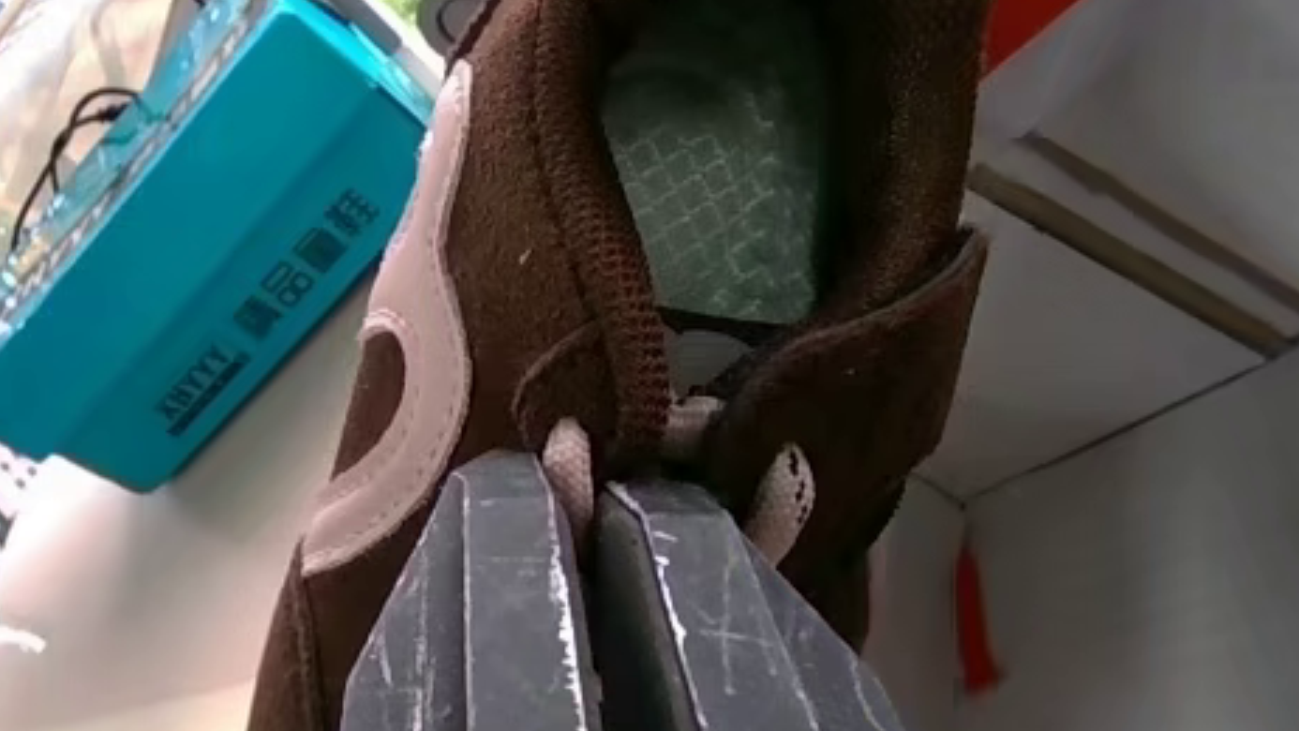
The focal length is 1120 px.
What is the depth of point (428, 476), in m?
0.113
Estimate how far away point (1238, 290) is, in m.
0.183
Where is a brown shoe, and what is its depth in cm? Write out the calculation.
Location: (693, 156)
Edge pixels: (385, 259), (940, 424)
Span in the image = sqrt((940 - 385)^2 + (424 - 259)^2) = 579 px
Actual span: about 6.2 cm
Distance = focal length * actual span / span in the image = 1120 * 6.2 / 579 = 12.0 cm
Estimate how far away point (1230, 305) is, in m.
0.185
